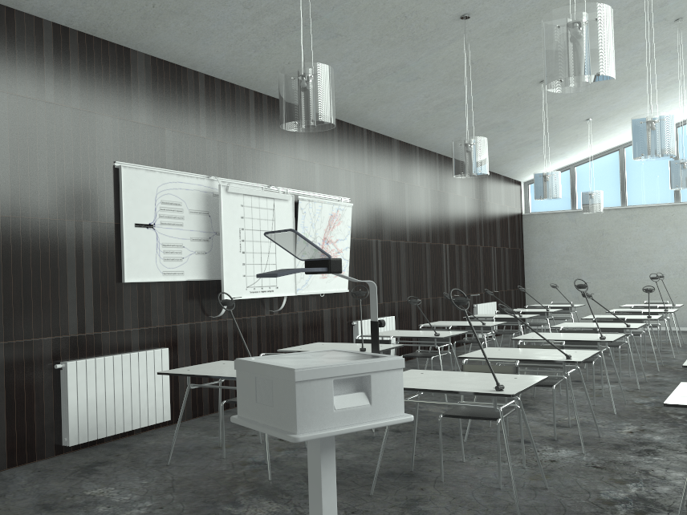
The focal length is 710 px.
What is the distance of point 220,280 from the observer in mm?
6886

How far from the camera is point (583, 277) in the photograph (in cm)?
1506

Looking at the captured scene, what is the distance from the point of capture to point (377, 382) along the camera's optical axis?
2992mm

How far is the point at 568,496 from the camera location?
13.2ft

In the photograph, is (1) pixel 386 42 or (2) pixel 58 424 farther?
(1) pixel 386 42

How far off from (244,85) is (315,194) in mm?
1636

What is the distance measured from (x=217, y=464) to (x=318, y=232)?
3.76m

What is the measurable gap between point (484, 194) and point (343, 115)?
5446mm

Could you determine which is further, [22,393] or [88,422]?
[88,422]

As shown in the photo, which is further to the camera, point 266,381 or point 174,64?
point 174,64

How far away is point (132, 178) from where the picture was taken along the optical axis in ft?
19.5

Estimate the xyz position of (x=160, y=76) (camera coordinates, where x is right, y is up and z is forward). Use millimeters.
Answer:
(-1633, 1611, 6357)

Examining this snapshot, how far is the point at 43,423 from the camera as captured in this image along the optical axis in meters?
5.17

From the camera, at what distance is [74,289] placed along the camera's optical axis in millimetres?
5424

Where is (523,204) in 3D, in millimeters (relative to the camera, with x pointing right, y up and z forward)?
(4008, 1187, 15849)

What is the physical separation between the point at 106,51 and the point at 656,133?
15.3 feet

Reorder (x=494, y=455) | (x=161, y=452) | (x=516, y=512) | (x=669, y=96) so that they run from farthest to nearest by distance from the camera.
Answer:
(x=669, y=96), (x=161, y=452), (x=494, y=455), (x=516, y=512)

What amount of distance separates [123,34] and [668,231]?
1186 cm

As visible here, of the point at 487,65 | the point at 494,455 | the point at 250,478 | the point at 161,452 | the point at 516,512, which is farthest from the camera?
the point at 487,65

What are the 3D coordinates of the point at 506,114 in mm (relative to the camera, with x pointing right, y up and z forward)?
(2456, 2154, 10733)

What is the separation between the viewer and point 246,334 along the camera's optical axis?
23.6 ft

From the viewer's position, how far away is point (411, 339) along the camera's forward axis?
10.5 m

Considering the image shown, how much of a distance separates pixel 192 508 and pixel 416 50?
5.46m
